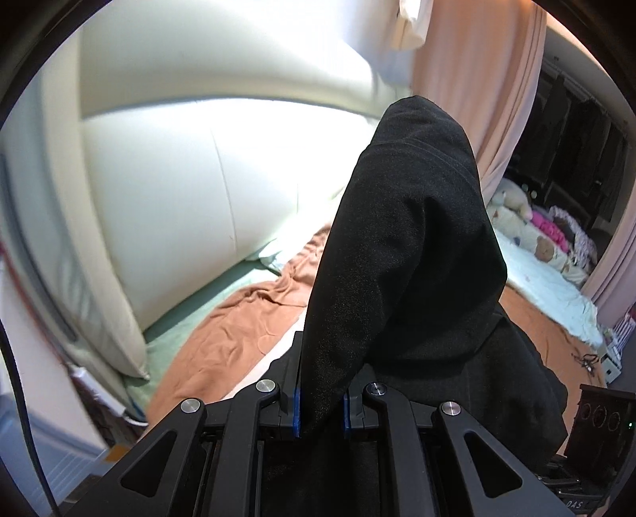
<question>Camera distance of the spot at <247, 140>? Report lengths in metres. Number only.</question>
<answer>0.392</answer>
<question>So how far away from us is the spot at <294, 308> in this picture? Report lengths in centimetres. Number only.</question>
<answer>52.1</answer>
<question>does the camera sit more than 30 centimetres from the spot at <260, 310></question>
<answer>Yes</answer>
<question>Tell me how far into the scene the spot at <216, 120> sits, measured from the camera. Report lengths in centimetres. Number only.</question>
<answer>32.2</answer>
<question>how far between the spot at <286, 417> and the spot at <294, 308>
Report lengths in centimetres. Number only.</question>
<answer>45.7</answer>
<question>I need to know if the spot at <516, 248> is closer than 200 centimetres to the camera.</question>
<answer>Yes</answer>
